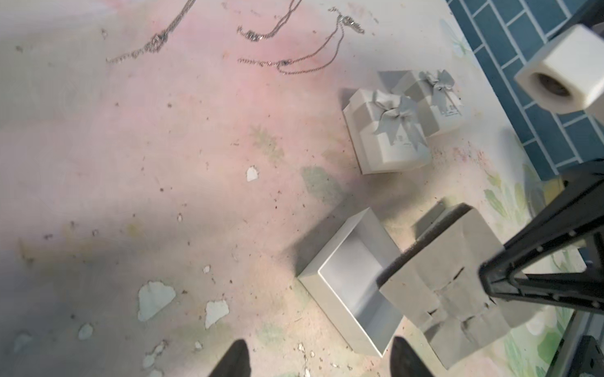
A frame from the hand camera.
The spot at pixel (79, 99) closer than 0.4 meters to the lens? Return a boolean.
true

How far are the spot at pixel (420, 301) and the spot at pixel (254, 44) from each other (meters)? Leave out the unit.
0.240

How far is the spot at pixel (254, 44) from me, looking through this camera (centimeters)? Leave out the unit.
25.7

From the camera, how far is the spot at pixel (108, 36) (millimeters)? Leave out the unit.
196

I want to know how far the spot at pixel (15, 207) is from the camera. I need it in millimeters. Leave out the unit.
146

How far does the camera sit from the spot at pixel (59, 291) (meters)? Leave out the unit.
0.143

